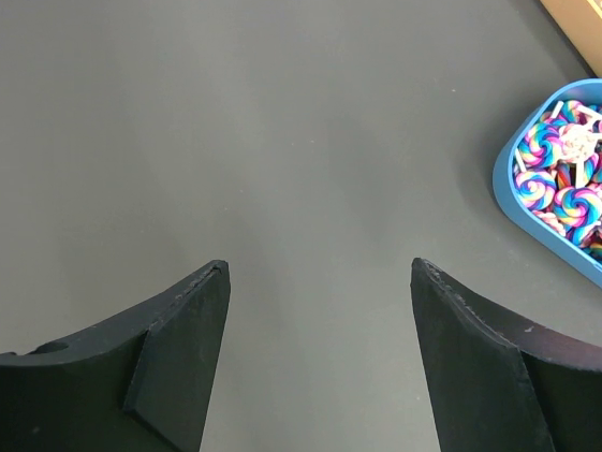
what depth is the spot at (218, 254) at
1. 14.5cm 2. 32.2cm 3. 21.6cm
2
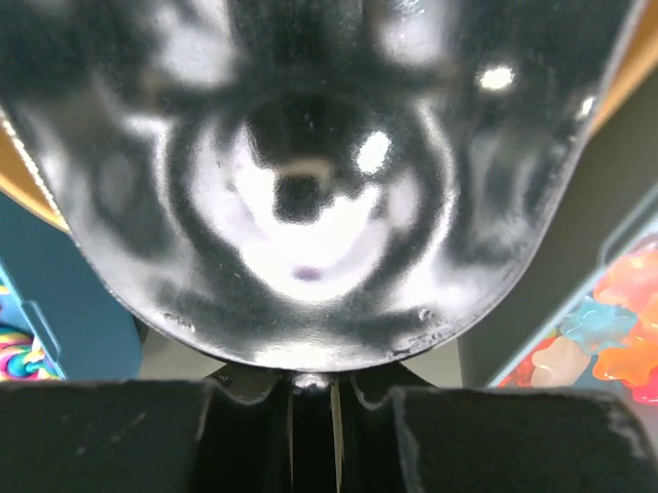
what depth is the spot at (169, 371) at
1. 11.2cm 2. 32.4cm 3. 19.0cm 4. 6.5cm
3
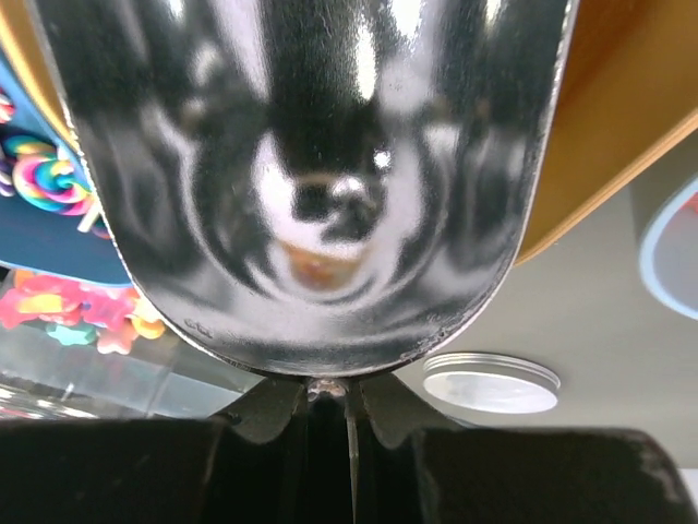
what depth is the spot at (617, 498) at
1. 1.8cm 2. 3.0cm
2
